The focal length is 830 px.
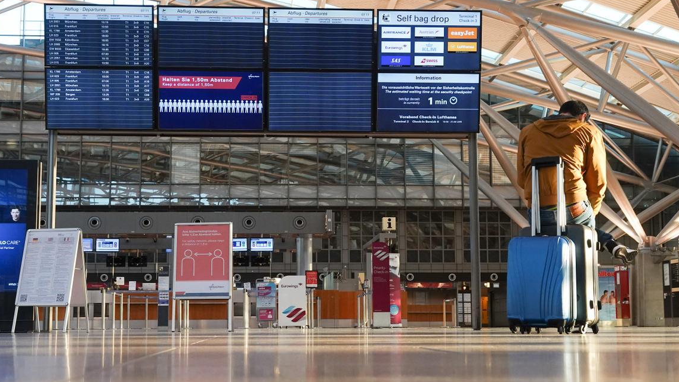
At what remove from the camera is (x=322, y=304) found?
30.4 meters

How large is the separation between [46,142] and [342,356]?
42.6 m

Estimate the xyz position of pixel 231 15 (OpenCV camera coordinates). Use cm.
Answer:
(-198, -321, 1507)

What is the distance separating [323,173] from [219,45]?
2975 cm

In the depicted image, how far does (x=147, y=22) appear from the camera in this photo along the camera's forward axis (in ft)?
49.5

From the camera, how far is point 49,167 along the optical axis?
49.7 ft

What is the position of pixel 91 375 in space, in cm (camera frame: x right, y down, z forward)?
(-85, 63, 283)

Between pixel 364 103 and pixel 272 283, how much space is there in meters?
12.8

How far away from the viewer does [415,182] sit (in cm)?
4472

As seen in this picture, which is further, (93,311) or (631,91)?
(93,311)

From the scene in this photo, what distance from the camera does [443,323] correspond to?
43027 mm

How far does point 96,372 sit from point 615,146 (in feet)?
129

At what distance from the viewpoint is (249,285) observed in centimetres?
3574

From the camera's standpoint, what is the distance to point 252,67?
15.0m

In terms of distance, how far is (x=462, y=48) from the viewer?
1513 centimetres

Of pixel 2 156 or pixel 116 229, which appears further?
pixel 2 156

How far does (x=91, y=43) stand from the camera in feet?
49.0

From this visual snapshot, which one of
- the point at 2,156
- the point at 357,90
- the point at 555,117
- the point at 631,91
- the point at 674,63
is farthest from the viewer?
the point at 2,156

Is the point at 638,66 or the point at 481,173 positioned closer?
the point at 638,66

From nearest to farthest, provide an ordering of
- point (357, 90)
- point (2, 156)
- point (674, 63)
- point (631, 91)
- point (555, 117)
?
point (555, 117)
point (357, 90)
point (631, 91)
point (674, 63)
point (2, 156)

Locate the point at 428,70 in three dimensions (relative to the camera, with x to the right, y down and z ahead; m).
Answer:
(1.62, -2.19, 14.99)

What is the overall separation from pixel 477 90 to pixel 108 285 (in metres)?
31.4

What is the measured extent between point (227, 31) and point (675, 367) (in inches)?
511
